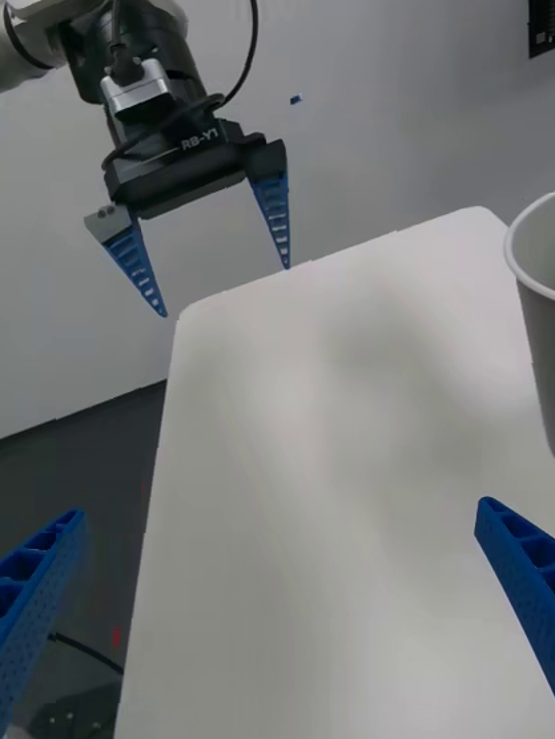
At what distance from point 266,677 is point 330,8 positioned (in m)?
1.635

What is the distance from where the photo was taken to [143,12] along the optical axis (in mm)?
409

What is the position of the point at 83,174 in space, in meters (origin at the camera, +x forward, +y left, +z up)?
(1.650, 0.614, 0.616)

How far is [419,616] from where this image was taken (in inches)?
17.62

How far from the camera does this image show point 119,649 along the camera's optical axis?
4.495ft

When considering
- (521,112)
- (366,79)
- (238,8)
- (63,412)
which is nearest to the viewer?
(238,8)

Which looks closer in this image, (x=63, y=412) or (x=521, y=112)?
(x=521, y=112)

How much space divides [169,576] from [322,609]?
17.1 centimetres

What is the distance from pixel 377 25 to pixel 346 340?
1.199 metres

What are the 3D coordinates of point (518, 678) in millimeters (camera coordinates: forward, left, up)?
(389, -182, -234)

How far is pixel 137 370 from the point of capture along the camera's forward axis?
2114 mm

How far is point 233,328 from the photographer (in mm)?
897

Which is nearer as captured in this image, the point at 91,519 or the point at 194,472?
the point at 194,472

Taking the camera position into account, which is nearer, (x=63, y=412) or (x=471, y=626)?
(x=471, y=626)

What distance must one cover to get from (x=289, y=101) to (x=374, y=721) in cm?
160.8

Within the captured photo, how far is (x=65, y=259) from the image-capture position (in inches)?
71.11

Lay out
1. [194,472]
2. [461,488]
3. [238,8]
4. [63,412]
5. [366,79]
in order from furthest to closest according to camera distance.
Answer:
1. [63,412]
2. [366,79]
3. [238,8]
4. [194,472]
5. [461,488]

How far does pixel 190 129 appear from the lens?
0.404 meters

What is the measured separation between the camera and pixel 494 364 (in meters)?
0.640

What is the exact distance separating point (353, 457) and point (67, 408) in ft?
6.094

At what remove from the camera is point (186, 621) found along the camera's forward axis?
50.8 cm

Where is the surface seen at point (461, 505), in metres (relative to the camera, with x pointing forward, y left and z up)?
(0.513, -0.181, -0.135)

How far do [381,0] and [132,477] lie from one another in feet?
5.494
